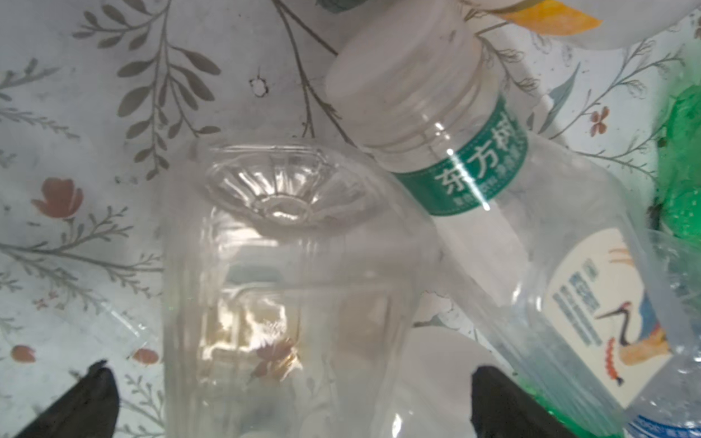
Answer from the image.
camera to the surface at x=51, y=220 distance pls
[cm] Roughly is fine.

That's 10 cm.

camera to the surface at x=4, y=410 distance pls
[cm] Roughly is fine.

That's 11 cm.

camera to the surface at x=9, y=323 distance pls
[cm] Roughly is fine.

That's 10 cm.

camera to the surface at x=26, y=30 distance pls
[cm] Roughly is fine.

That's 8 cm.

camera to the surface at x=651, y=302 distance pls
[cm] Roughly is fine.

That's 14 cm.

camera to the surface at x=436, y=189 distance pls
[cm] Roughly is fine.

That's 11 cm.

